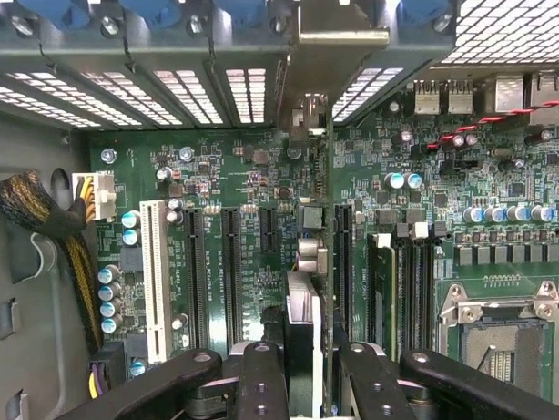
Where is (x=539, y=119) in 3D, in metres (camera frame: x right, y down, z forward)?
(0.127, -0.044, 0.174)

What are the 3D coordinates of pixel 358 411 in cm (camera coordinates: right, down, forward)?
(1.7, 4.4, 7.6)

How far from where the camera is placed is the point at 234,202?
198 mm

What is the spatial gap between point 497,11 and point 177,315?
194mm

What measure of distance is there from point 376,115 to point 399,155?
2.6 cm

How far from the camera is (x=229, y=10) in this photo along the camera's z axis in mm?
81

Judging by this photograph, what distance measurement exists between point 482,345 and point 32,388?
0.763ft

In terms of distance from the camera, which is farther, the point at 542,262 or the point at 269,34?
the point at 542,262

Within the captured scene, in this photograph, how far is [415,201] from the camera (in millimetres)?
202

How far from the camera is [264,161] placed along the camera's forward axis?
7.69 inches

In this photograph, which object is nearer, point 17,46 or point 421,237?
point 17,46

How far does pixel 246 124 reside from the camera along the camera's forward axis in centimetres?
18.9

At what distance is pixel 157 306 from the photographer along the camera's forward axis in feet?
0.615

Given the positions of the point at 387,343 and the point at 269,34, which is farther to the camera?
the point at 387,343

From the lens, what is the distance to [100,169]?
0.194m

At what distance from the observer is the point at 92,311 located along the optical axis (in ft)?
0.622

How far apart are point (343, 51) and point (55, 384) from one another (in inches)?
7.42
